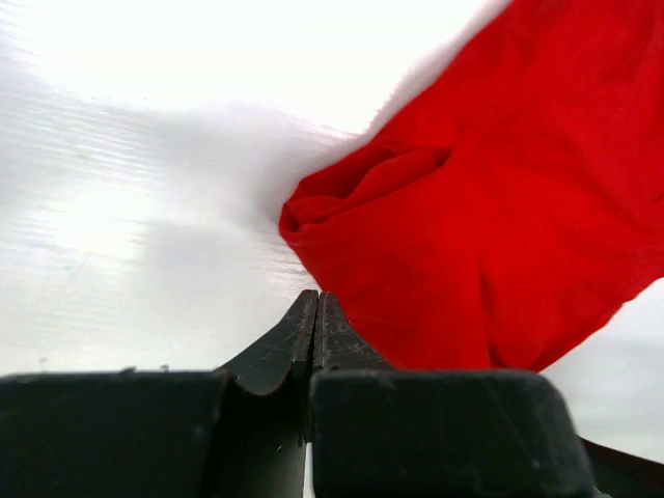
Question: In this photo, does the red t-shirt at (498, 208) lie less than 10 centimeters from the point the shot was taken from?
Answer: no

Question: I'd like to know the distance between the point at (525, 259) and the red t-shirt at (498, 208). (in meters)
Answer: approx. 0.046 meters

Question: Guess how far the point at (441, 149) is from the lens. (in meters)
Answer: approx. 0.215 meters

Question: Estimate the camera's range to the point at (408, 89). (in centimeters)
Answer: approx. 21.8 centimeters

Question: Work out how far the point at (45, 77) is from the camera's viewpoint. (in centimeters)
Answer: approx. 17.0 centimeters

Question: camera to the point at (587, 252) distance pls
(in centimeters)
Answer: approx. 27.9 centimeters

